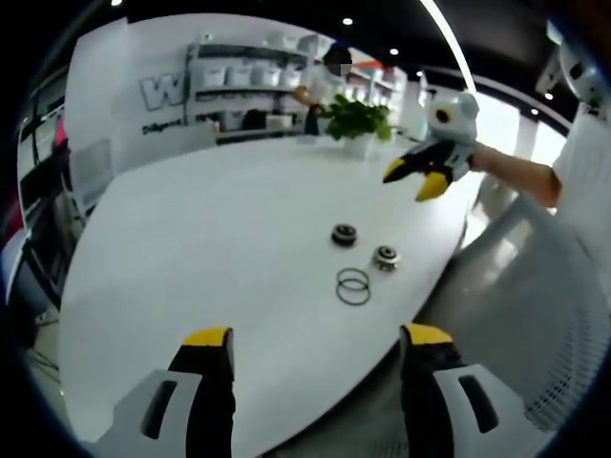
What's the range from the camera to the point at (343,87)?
1440 millimeters

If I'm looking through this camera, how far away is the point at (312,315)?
216 millimeters

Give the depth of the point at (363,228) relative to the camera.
377 millimeters

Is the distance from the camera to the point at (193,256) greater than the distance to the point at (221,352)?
yes

